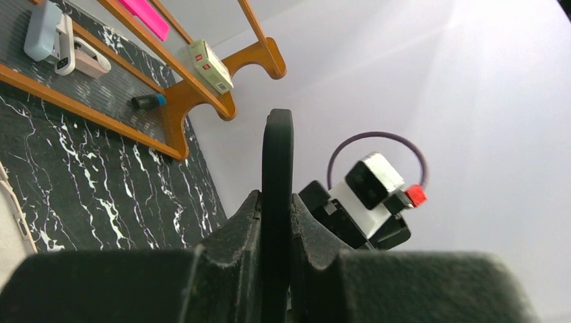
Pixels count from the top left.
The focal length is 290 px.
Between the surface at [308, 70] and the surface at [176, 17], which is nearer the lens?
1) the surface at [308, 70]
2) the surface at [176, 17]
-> 2
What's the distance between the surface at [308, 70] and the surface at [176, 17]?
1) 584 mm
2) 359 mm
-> 2
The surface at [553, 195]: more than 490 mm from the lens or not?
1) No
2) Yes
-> 2
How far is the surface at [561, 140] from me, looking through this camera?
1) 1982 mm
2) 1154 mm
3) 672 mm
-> 3
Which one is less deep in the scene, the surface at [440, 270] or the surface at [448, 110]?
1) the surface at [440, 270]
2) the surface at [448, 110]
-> 1
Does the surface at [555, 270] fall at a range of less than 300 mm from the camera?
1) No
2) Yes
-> 1
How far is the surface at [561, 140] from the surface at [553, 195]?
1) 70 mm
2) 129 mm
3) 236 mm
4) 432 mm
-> 2
